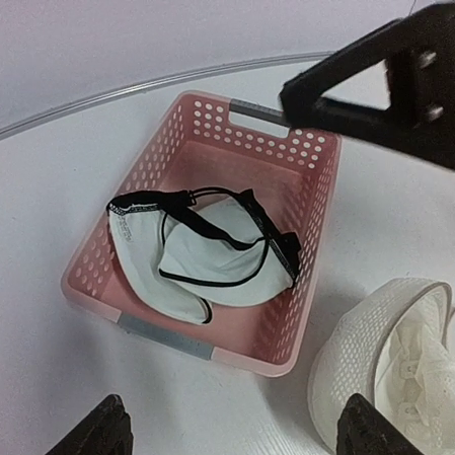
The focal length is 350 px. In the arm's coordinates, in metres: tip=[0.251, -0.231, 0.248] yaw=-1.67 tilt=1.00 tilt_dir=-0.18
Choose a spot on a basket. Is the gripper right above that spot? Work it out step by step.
Basket: at (263, 326)
Spot straight below the gripper: (207, 425)
Error right in the picture ~ 0.057 m
Error up in the picture ~ 0.101 m
Picture right, in the arm's axes = (cos(yaw), sin(yaw)) = (cos(-1.67), sin(-1.67)) = (-0.099, -0.995)
Picture up, in the arm's axes = (-sin(yaw), cos(yaw)) = (0.995, -0.099)
Move = error right * picture right + error up * picture up = 0.057 * (-0.099, -0.995) + 0.101 * (0.995, -0.099) = (0.095, -0.067) m
New position = tip + move = (0.251, -0.231) + (0.095, -0.067) = (0.346, -0.298) m
Length of the move = sqrt(0.095**2 + (-0.067)**2) = 0.116 m
Lined up (within 0.02 m)? 0.116 >= 0.02, so no
